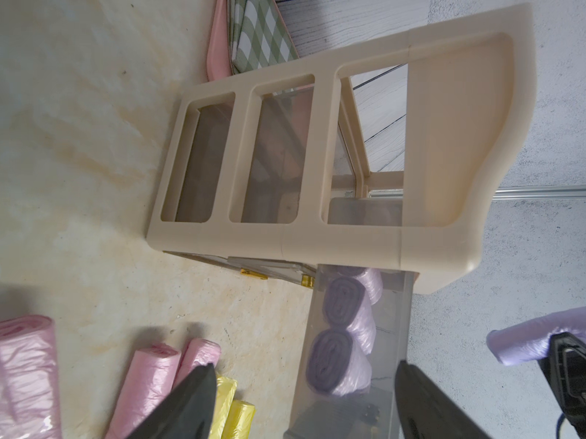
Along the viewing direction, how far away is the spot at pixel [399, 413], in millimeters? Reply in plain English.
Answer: It's about 85 millimeters away.
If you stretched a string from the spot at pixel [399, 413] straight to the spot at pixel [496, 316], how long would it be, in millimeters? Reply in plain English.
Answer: 861 millimeters
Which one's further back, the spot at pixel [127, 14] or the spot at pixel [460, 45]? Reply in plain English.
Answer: The spot at pixel [127, 14] is deeper.
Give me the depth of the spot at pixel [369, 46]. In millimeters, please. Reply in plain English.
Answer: Roughly 184 millimeters from the viewpoint.
